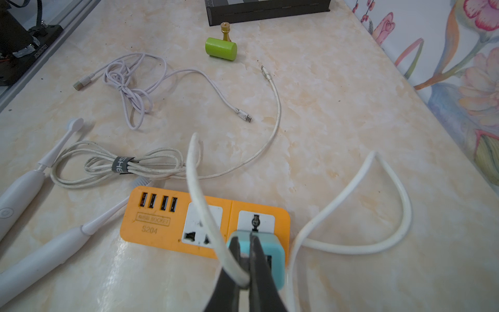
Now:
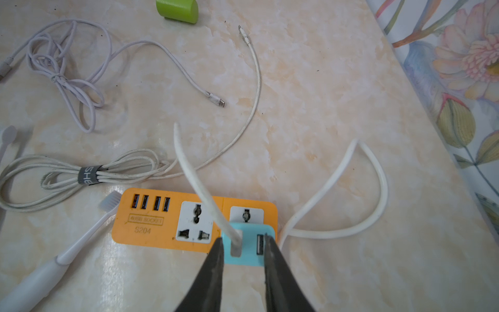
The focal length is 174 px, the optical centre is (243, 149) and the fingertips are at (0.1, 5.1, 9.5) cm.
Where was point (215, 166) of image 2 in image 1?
[236, 171]
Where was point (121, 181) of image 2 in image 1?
[146, 175]
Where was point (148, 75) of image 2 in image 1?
[189, 93]
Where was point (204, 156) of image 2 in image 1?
[228, 161]
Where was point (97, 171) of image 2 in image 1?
[128, 162]
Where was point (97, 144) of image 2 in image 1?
[138, 140]
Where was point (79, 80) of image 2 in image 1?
[139, 89]
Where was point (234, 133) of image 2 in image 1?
[257, 144]
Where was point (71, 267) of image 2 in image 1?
[90, 241]
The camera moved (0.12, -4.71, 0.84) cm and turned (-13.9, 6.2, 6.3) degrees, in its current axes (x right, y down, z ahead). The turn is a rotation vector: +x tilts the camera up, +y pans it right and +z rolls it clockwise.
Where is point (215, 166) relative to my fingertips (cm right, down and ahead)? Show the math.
Match in image 1: (236, 171)
Lens distortion: small
Without the rotation = (236, 171) rotated by (13.9, -6.2, -6.3) degrees = (217, 130)
Disparity in y = 130 - 166 = -36 px
Pixels from centre = 130 - 149 = -19 px
Depth = (focal length * move down - pixels from centre * move ahead) / disparity = (174 * (-4.71) - (-19) * 0.84) / (-36) = (-819.54 - (-15.96)) / (-36) = -803.58 / (-36) = 22.3 cm
Right of the camera ~ -3.6 cm
Down from the camera ~ 1.9 cm
From the fingertips = (right, down, depth) - fingertips = (-3.6, 1.9, 22.3) - (0.1, 5.1, 9.5) = (-3.7, -3.2, 12.8) cm
Between the fingers? no
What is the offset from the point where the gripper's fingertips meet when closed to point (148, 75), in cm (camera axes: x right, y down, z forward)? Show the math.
Match in image 1: (189, 93)
Lens distortion: small
Without the rotation = (189, 93) rotated by (13.9, -6.2, -6.3) degrees = (150, 46)
Disparity in y = 46 - 75 = -29 px
Pixels from centre = 46 - 149 = -103 px
Depth = (focal length * move down - pixels from centre * move ahead) / disparity = (174 * (-4.71) - (-103) * 0.84) / (-29) = (-819.54 - (-86.52)) / (-29) = -733.02 / (-29) = 25.3 cm
Right of the camera ~ -13.8 cm
Down from the camera ~ -10.0 cm
From the fingertips = (right, down, depth) - fingertips = (-13.8, -10.0, 25.3) - (0.1, 5.1, 9.5) = (-13.9, -15.1, 15.8) cm
Between the fingers? no
